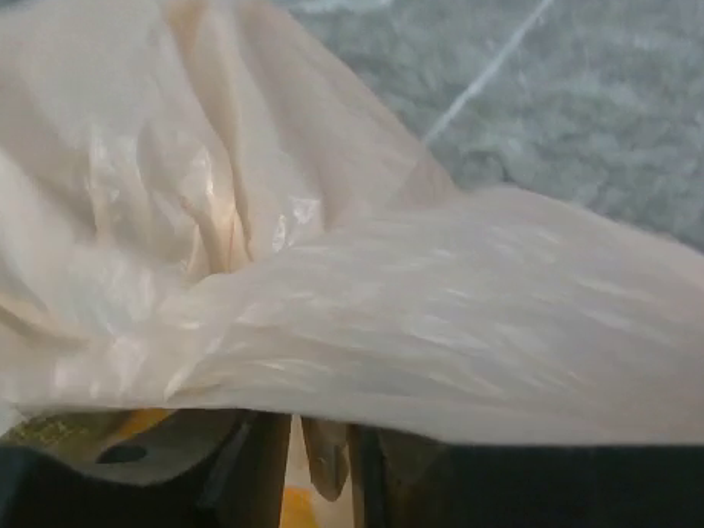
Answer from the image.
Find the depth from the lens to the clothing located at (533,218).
I can't see the clothing here.

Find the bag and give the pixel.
(221,213)

